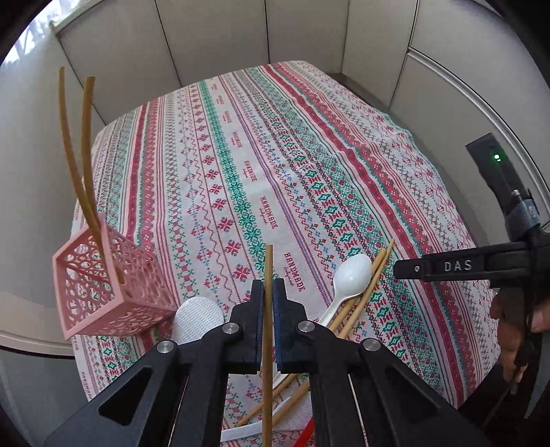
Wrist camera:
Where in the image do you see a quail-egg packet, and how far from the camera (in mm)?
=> The camera can't see the quail-egg packet from here.
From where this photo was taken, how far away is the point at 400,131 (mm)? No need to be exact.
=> From the look of it, the point at 400,131 is 290 mm from the camera.
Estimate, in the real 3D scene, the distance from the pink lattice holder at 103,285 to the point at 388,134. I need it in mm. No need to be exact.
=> The straight-line distance between the pink lattice holder at 103,285 and the point at 388,134 is 459 mm.
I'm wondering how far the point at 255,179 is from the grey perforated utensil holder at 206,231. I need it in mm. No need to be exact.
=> This photo doesn't show any grey perforated utensil holder.
